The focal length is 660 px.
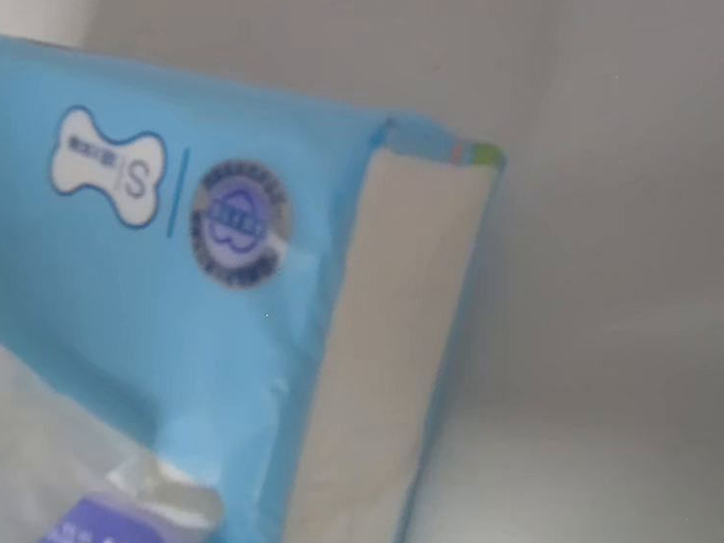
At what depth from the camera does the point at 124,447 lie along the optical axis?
8.7 cm

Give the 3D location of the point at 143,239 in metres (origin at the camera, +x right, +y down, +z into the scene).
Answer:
(-0.030, -0.004, 0.087)

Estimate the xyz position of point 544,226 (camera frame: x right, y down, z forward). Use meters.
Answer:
(0.032, -0.008, 0.130)

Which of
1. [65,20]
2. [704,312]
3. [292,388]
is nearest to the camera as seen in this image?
[292,388]

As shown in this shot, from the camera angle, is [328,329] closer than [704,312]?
Yes

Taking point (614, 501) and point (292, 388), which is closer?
point (292, 388)

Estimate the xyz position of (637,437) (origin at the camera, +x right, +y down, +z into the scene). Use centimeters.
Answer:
(4.5, 2.6, 12.4)

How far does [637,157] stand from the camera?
4.90 inches

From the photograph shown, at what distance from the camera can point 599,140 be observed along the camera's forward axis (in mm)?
127

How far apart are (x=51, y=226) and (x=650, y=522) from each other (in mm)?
109

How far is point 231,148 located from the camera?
83 mm

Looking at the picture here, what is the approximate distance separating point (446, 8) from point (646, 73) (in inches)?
1.52

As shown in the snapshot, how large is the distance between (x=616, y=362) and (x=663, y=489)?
20 mm

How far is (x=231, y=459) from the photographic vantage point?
82 millimetres

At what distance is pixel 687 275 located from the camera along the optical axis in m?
0.122

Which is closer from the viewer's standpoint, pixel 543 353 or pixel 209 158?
pixel 209 158

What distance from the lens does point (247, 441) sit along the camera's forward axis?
0.082m

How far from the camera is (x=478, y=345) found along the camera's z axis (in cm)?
13.4

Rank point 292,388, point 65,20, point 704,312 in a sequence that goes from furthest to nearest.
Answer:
point 65,20
point 704,312
point 292,388

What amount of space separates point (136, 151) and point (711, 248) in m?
0.094

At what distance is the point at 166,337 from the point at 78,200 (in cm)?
2.5

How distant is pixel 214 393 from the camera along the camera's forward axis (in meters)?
0.083

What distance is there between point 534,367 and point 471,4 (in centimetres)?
6.7
